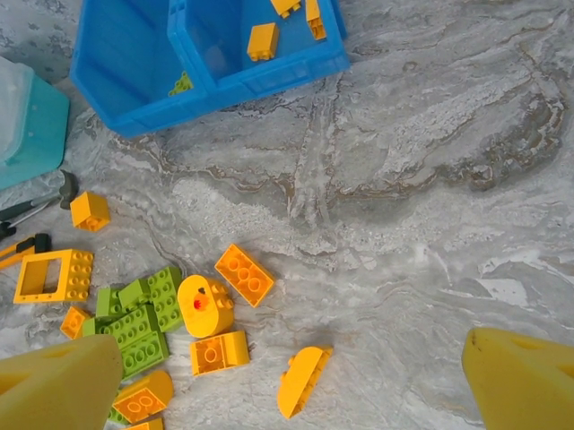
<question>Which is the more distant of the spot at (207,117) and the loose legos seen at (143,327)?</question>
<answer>the spot at (207,117)</answer>
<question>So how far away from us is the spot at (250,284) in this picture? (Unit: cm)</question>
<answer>34.2 centimeters</answer>
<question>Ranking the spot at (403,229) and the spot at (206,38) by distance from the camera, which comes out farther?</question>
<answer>the spot at (206,38)</answer>
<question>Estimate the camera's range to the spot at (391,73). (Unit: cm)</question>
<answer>36.7 centimeters</answer>
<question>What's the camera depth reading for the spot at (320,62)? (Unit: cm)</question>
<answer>34.9 centimeters</answer>
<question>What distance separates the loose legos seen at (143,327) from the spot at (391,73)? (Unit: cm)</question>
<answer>37.8 centimeters</answer>
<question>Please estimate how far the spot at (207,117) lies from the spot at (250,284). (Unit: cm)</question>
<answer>23.3 centimeters</answer>
